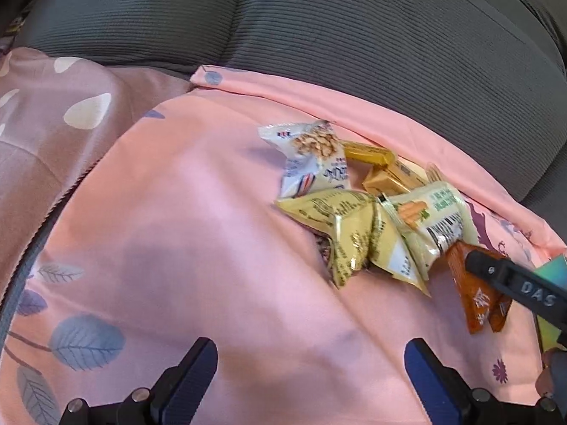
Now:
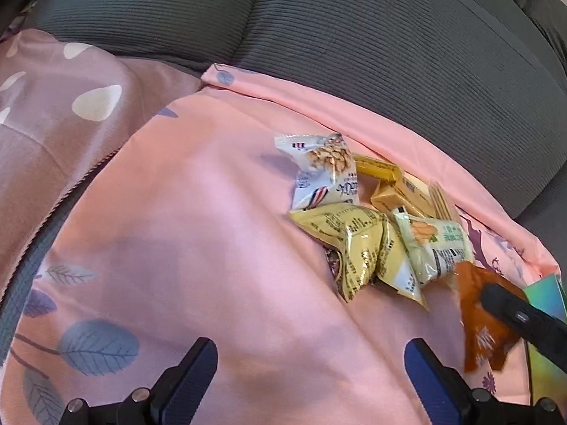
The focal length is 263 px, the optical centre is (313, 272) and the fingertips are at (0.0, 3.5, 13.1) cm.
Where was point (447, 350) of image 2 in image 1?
[450, 336]
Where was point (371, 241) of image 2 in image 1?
[361, 224]
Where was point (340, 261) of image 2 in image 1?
[331, 247]
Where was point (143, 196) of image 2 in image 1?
[131, 195]
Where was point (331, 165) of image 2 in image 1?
[317, 150]
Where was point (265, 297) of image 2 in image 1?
[257, 288]
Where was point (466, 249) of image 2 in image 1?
[469, 232]
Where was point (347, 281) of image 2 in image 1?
[338, 266]
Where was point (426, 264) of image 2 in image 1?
[424, 246]
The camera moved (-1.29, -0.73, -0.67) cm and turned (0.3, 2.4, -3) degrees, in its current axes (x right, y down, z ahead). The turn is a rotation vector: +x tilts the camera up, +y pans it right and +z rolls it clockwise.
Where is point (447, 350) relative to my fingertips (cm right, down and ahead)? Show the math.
Match in image 1: (450, 336)
Lens distortion: too large to triangulate
Depth ~ 19.8 cm
Right of the camera ~ 11.5 cm
Down from the camera ~ 6.8 cm
From the fingertips = (right, down, depth) - fingertips = (11.5, 6.8, 19.8) - (0.0, 3.5, 13.1) = (11.5, 3.3, 6.7) cm
Between the fingers? no
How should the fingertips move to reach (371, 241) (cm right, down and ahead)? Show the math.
Match in image 1: (361, 224)
Lens distortion: small
With the camera's turn undone = (361, 224) rotated by (-0.3, -2.4, 3) degrees = (352, 228)
Parallax in x = 352 - 371 = -19 px
Pixels from centre = 352 - 313 = 39 px
Depth = (focal length * move right - pixels from centre * move ahead) / parallax = (263 * (-1.29) - 39 * (-0.67)) / (-19) = (-339.27 - (-26.13)) / (-19) = -313.14 / (-19) = 16.5 cm
Right of the camera = (x - centre x) * depth / focal length = (371 - 313) * 16.5 / 263 = 3.6 cm
Down from the camera = (y - centre y) * depth / focal length = (241 - 272) * 16.5 / 263 = -1.9 cm
From the fingertips = (right, down, depth) - fingertips = (3.6, -1.9, 16.5) - (0.0, 3.5, 13.1) = (3.6, -5.4, 3.4) cm
Between the fingers? no
